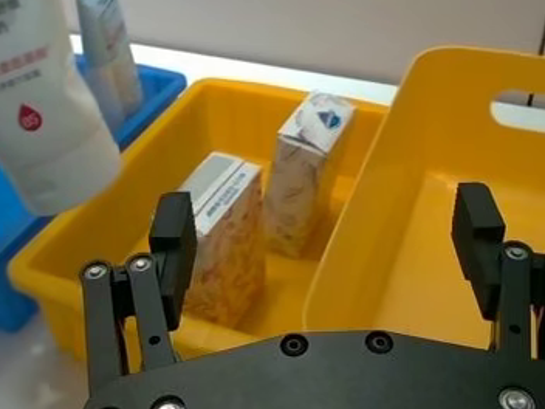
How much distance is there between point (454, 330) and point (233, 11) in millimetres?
412

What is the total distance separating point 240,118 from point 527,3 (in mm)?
268

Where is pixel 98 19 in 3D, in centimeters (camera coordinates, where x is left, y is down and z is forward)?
(12.2, -13.0, 41.8)

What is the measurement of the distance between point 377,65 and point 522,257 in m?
0.488

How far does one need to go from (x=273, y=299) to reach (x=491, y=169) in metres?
0.216

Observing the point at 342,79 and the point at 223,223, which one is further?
the point at 342,79

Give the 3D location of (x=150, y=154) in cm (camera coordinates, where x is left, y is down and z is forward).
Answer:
(8.8, -3.7, 44.4)

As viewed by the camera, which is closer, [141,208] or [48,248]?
[48,248]

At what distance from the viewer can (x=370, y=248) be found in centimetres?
38.5

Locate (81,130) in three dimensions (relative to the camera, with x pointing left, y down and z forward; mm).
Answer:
(82, -32, 262)

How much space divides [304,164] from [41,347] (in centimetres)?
19.9

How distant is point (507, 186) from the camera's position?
1.619 feet

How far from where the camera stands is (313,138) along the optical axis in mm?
380

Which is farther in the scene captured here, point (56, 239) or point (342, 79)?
point (342, 79)

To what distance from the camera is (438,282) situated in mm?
424

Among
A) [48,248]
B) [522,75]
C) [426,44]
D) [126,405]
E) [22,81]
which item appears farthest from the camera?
[426,44]

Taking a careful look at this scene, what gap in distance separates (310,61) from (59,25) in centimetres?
42.6

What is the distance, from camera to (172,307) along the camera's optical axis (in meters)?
0.156

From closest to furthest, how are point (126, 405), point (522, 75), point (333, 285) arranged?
point (126, 405) → point (333, 285) → point (522, 75)

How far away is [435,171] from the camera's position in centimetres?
50.5

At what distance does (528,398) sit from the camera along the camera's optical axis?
0.111 meters

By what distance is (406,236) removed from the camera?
1.501ft

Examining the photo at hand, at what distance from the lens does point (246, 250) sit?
37.1 cm
